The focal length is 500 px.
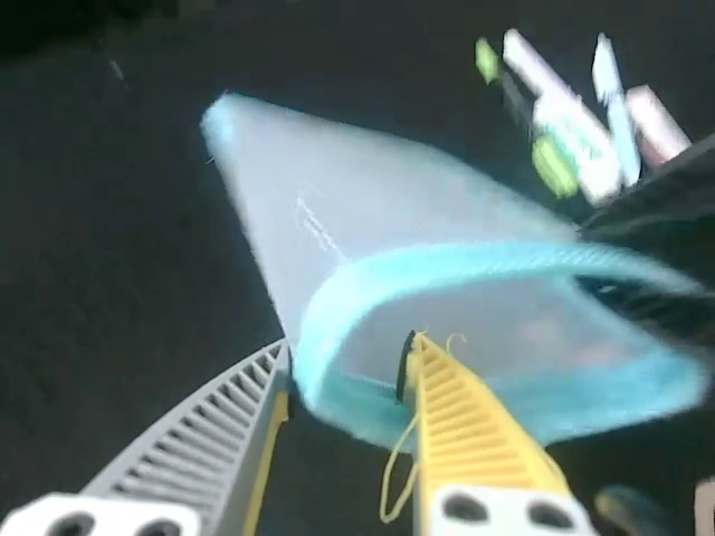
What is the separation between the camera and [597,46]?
430 millimetres

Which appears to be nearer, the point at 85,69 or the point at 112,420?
the point at 112,420

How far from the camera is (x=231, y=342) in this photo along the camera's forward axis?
1.197 feet

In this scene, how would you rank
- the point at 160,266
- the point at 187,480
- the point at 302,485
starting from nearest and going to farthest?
the point at 187,480 → the point at 302,485 → the point at 160,266

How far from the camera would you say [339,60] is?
0.503 m

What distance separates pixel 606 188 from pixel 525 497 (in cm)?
33.0

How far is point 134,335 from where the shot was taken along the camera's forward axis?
15.34 inches

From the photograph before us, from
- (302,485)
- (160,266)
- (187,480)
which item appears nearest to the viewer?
(187,480)

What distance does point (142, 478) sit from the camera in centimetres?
8.2

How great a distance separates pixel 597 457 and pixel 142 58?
1.904ft

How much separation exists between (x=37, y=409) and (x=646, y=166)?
18.68 inches

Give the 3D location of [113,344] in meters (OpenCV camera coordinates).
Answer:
(-0.188, 0.063, 0.390)

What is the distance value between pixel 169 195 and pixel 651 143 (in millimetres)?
394

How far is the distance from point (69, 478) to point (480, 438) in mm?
348

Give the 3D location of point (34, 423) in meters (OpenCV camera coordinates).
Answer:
(-0.236, 0.117, 0.369)

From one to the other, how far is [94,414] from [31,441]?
49 mm

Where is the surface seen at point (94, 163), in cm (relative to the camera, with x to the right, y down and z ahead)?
(-26.0, -9.9, 50.2)

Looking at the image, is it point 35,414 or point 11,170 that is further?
point 11,170

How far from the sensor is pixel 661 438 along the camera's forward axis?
0.273 m

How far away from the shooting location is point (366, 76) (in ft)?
1.583

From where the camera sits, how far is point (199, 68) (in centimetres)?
54.2

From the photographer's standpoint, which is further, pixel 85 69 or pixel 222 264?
pixel 85 69

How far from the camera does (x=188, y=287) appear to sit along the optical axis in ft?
1.316
